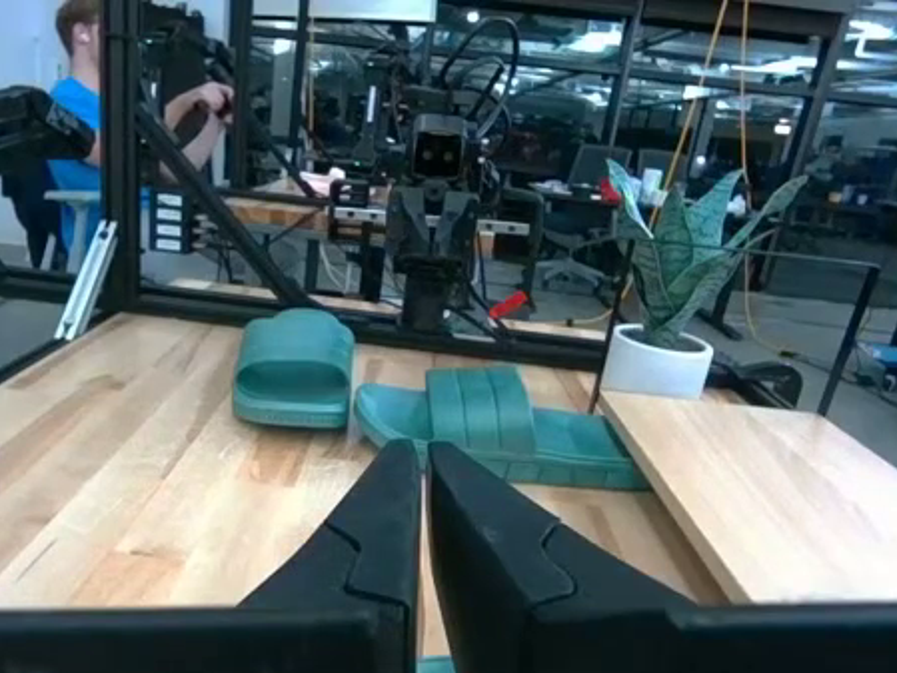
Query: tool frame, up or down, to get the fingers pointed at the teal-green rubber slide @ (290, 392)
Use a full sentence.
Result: To aim directly at the teal-green rubber slide @ (290, 392), the end effector must shift, in its own frame, down.
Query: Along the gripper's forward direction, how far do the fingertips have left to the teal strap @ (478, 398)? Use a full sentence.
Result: The approach-axis offset between the TCP and the teal strap @ (478, 398) is 0.359 metres.
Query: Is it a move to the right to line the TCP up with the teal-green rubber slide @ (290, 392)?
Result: no
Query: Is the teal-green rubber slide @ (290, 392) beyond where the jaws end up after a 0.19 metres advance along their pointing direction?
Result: yes
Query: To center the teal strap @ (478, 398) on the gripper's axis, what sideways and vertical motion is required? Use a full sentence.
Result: The in-plane displacement from the gripper axis to the teal strap @ (478, 398) amounts to 0.068 metres right and 0.152 metres down.
